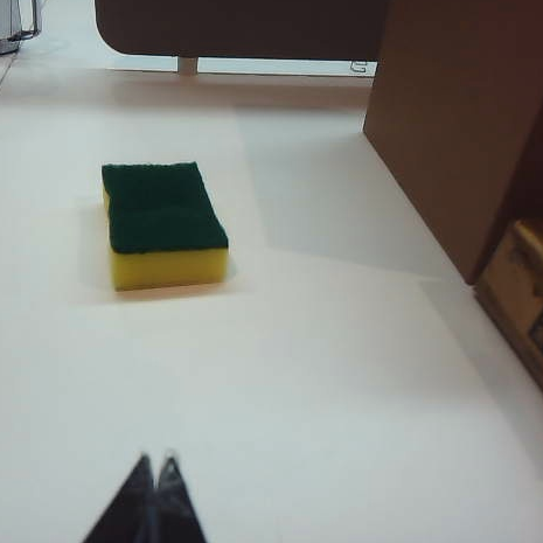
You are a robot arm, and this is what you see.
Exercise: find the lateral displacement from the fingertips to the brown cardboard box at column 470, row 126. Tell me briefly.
My estimate is 17.1 centimetres right.
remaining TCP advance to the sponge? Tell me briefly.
21.4 centimetres in the pointing direction.
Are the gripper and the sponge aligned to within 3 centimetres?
No.
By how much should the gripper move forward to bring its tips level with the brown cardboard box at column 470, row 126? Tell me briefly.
27.2 centimetres in the pointing direction.
